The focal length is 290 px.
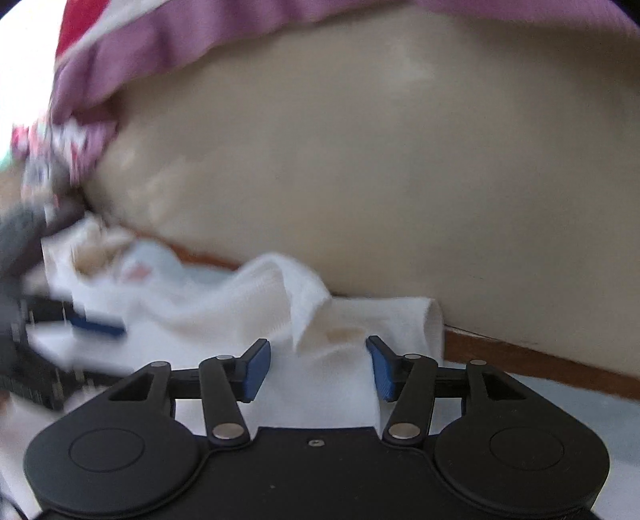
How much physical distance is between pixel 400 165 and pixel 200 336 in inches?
6.34

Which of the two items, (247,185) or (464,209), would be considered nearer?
(464,209)

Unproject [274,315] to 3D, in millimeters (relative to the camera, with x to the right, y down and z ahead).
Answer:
(-23, 24, 186)

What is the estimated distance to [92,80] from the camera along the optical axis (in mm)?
124

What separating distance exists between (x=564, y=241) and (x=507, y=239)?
0.03m

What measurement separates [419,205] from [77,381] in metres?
0.22

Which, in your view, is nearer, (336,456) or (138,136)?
(336,456)

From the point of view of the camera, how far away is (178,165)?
0.25 m

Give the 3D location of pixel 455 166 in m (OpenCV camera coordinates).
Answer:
(0.063, -0.049, 0.112)

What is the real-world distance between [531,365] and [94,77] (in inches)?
12.59

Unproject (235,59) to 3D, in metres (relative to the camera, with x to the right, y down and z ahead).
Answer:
(-0.043, -0.125, 0.133)

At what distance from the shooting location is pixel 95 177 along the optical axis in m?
0.48

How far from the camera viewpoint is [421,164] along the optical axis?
0.401 ft

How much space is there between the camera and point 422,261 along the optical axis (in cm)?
16.1

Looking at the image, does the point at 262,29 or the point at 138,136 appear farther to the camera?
the point at 138,136

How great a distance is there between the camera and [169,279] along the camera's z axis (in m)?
0.30

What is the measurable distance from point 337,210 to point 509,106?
0.378 feet

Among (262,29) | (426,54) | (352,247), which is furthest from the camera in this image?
(352,247)

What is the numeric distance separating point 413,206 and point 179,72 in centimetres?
18.5

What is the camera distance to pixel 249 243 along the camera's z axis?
26.4cm

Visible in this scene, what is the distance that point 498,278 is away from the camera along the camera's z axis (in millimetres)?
134

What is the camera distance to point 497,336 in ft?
0.51

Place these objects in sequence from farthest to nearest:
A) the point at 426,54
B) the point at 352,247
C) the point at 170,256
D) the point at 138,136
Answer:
the point at 170,256 > the point at 138,136 > the point at 352,247 > the point at 426,54
